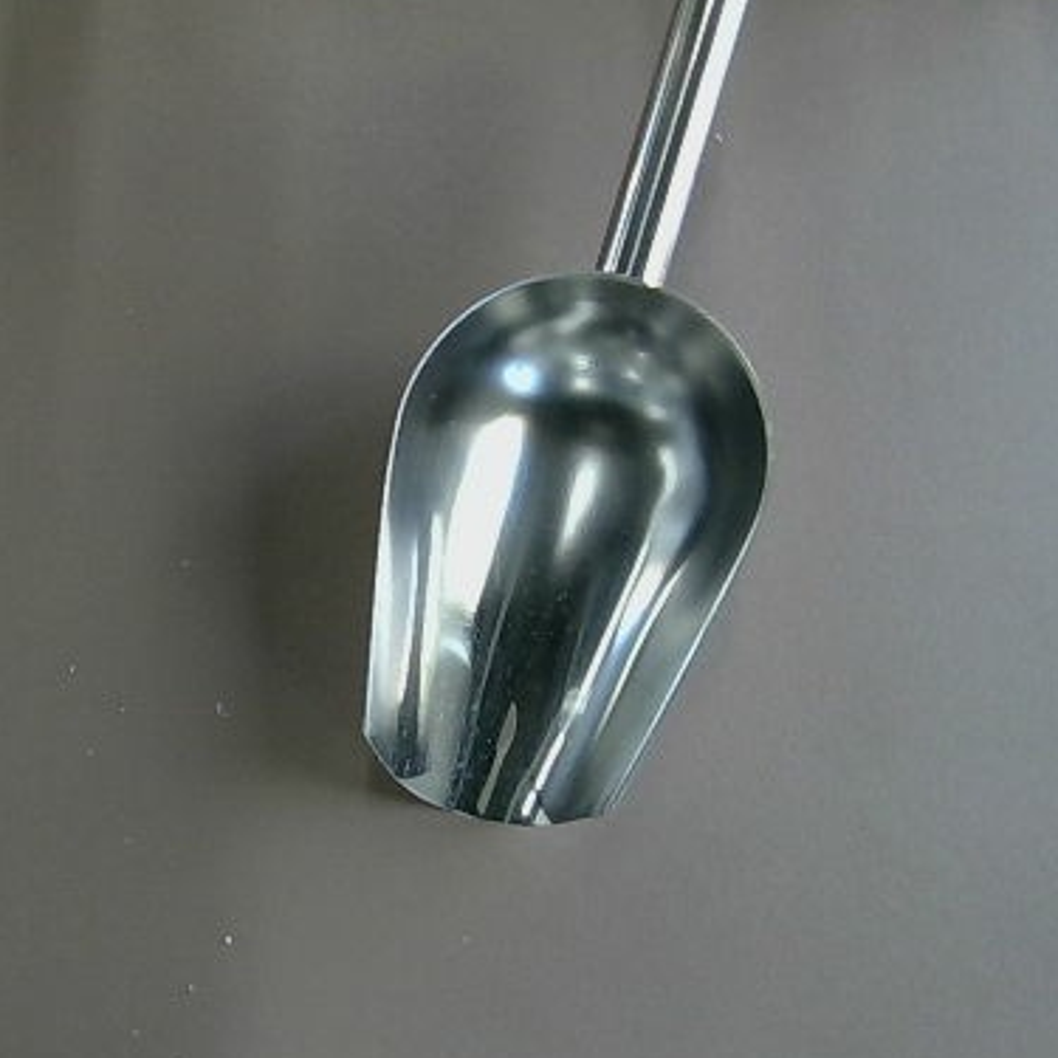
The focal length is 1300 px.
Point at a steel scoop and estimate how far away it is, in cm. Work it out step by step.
Location: (579, 452)
Endpoints: (442, 337), (762, 417)
Size in the image = √((762 − 442)² + (417 − 337)²) = 330 px
True size ≈ 8.4 cm
Depth = focal length × true size ÷ size in the image = 1300 × 8.4 ÷ 330 = 33.1 cm
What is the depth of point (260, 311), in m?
0.383
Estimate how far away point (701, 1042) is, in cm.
35.0
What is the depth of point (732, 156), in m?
0.387
